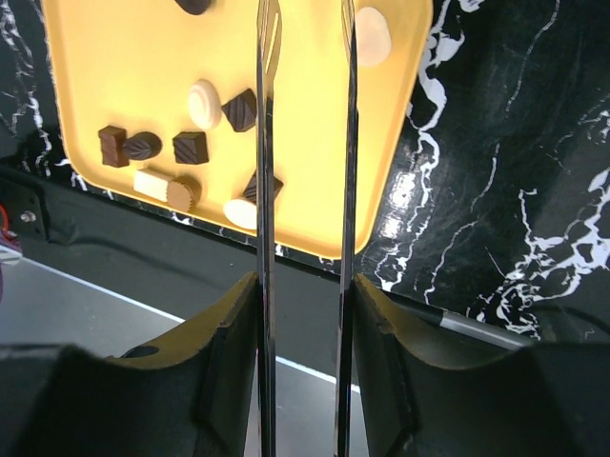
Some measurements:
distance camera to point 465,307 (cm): 32.5
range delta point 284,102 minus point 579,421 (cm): 26.0
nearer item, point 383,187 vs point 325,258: point 383,187
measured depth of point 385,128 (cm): 27.6
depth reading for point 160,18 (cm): 29.0
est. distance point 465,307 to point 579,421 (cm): 32.0
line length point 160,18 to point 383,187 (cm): 22.0
